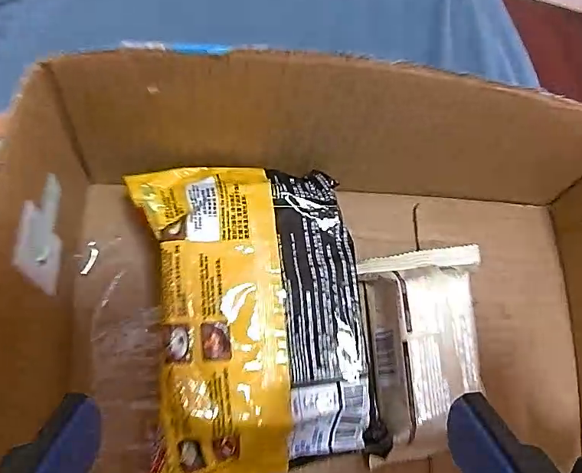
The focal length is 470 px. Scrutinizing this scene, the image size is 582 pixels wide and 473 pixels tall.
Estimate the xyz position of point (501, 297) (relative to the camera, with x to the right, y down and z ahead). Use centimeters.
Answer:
(13.5, 3.7, 28.0)

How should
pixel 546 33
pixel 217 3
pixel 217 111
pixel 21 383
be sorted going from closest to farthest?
pixel 21 383
pixel 217 111
pixel 217 3
pixel 546 33

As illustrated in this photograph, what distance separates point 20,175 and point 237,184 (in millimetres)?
105

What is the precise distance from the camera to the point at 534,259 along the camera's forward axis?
29.5 cm

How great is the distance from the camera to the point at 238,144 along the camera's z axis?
0.794 feet

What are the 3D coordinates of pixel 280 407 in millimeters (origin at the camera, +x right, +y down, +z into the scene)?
(-4, 77, 204)

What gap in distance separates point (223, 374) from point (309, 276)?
0.062m

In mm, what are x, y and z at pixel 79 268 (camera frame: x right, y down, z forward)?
(-116, 17, 240)

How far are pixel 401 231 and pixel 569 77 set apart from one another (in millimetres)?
1692

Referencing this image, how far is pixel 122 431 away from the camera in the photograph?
21.5cm

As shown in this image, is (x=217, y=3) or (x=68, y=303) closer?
(x=68, y=303)

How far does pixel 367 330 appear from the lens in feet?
0.803

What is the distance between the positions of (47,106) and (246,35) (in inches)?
25.99

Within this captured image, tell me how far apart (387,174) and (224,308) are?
12.8 cm

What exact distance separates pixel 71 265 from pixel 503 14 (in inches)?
39.41

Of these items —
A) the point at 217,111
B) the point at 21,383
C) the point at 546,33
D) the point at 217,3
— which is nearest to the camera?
the point at 21,383

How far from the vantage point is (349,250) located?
0.785 feet

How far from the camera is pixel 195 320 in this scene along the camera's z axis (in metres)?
0.207

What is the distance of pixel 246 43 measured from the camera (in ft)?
2.516

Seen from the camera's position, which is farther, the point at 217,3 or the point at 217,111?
the point at 217,3

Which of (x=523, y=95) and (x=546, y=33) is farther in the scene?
(x=546, y=33)

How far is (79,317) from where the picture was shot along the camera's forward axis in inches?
9.15

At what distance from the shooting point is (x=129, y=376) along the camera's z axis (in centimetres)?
22.5
